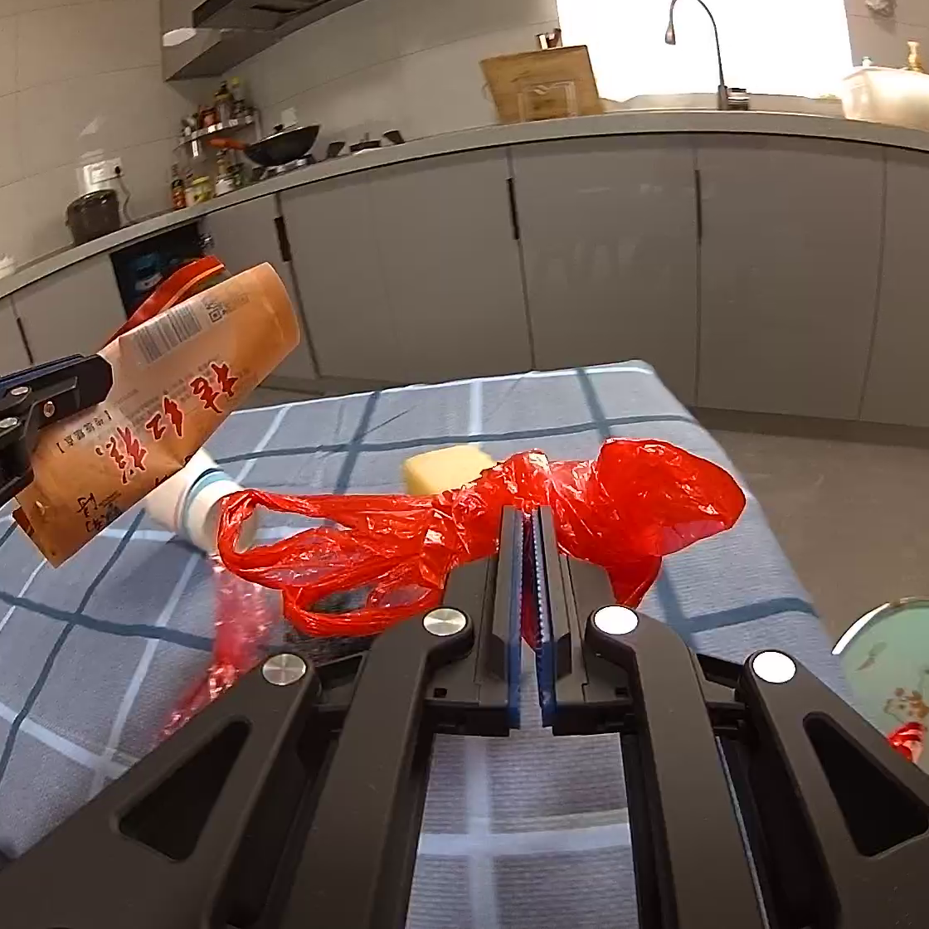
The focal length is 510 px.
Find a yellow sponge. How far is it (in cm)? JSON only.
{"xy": [441, 470], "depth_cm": 30.5}
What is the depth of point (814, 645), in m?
0.206
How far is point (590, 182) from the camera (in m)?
1.068
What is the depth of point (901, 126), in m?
0.736
